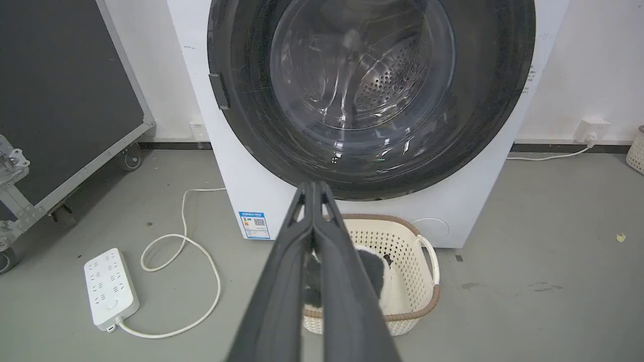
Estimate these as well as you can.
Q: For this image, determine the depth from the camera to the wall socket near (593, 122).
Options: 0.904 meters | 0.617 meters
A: 0.904 meters
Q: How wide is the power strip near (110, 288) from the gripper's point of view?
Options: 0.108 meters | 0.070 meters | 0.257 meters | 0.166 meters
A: 0.108 meters
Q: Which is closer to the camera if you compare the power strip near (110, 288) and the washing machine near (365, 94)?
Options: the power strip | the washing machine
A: the washing machine
